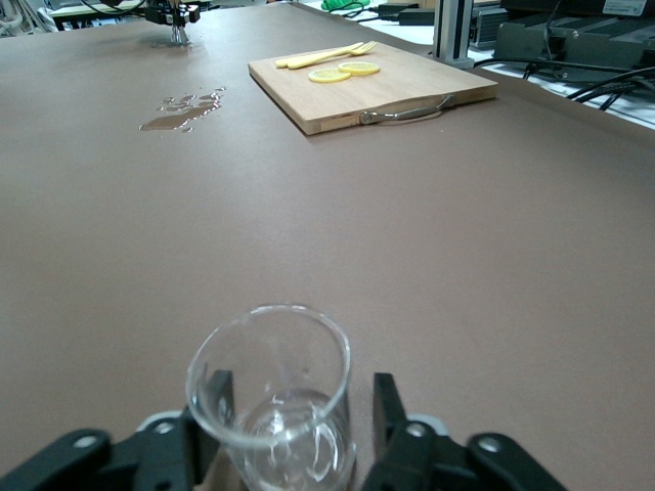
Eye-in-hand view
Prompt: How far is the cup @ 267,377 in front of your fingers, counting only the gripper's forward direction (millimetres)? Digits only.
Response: 5

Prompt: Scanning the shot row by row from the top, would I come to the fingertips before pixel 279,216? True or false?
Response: false

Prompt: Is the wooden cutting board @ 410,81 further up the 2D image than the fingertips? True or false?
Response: true

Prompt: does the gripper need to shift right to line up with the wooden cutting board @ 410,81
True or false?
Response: true

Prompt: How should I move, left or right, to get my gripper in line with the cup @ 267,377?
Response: left

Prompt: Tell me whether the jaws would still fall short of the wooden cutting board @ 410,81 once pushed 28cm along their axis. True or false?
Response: true

